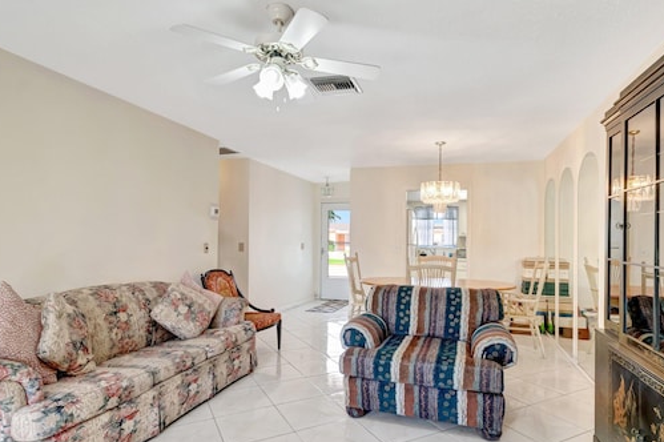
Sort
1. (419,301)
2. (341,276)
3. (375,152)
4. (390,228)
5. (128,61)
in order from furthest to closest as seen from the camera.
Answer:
(341,276), (390,228), (375,152), (419,301), (128,61)

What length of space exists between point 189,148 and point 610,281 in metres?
3.97

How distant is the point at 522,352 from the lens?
4.31 metres

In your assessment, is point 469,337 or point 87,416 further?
point 469,337

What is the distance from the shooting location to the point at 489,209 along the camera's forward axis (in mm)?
5798

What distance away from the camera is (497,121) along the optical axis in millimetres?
3822

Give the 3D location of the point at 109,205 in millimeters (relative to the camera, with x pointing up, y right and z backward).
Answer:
(125, -1870, -3310)

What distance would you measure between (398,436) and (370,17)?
8.35 ft

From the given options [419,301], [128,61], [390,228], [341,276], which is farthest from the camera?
[341,276]

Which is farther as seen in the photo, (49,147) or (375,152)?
(375,152)

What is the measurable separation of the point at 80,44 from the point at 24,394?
6.57 feet

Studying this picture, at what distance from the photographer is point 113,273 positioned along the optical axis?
10.9 feet

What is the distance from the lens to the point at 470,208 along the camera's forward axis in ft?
19.3

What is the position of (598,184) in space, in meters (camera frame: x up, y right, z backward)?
(0.32, 2.36, -3.35)

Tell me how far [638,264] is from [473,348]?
1240 millimetres

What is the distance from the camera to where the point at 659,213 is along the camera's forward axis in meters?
1.68

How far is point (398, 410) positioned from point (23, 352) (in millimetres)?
2275

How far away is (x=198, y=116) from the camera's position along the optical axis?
3847 mm

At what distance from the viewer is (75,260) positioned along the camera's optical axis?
2997 mm

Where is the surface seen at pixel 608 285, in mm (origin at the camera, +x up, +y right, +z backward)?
(-386, 1648, -2240)

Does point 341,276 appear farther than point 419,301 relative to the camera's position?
Yes

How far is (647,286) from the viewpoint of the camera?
5.77 feet

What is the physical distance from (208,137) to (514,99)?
10.8ft
